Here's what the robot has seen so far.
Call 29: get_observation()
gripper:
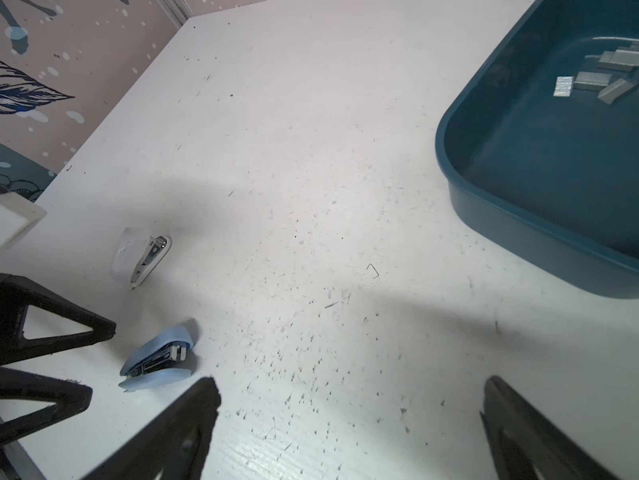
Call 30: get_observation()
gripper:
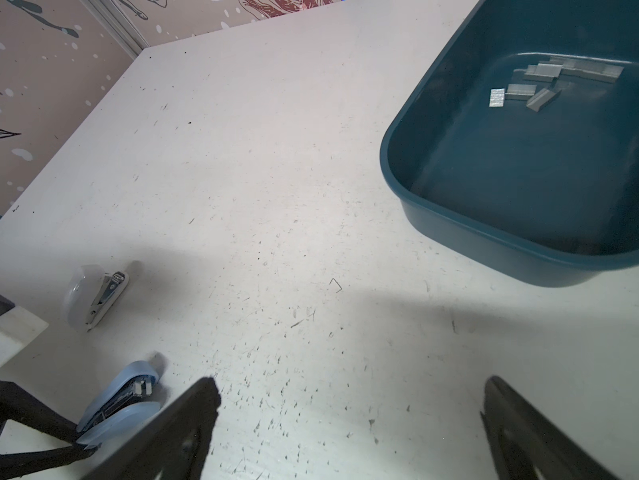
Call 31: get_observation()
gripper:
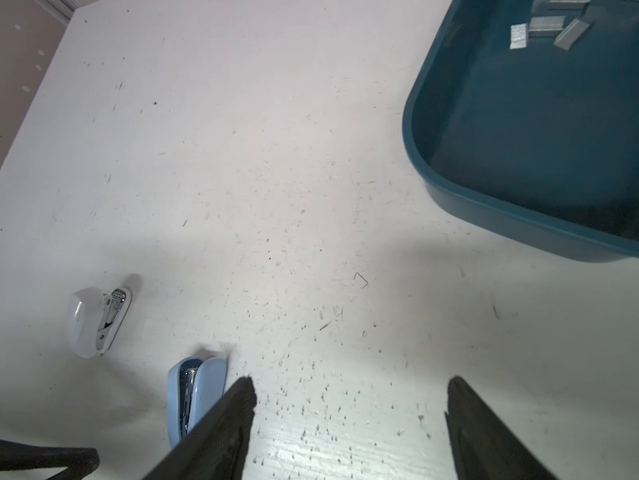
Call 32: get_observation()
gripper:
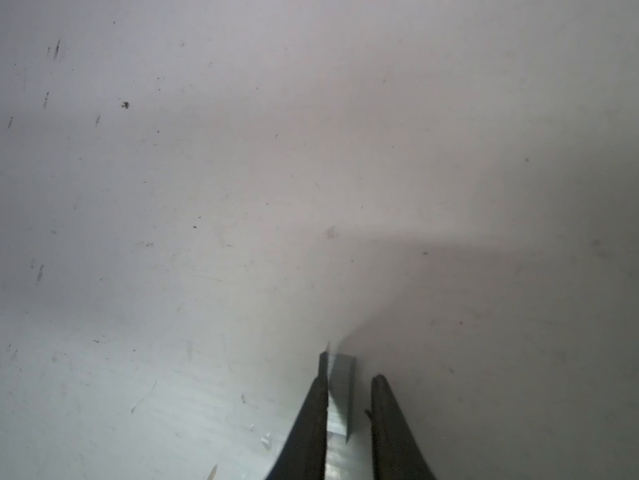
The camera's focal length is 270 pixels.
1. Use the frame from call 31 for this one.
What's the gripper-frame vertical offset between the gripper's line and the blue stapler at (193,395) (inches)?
4.0 inches down
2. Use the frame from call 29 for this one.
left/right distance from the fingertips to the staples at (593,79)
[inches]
8.2 inches to the right
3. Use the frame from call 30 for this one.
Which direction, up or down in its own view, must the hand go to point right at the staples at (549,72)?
up
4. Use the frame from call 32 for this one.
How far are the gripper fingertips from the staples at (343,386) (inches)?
about 0.3 inches
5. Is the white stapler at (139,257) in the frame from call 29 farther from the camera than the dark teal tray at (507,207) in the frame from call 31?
yes
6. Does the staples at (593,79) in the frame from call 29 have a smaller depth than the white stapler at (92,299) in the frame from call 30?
yes
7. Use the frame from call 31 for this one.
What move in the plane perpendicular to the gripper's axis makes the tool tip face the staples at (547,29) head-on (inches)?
6.4 inches to the right, 5.1 inches up
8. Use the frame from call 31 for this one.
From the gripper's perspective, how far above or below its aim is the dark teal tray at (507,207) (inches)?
1.6 inches up
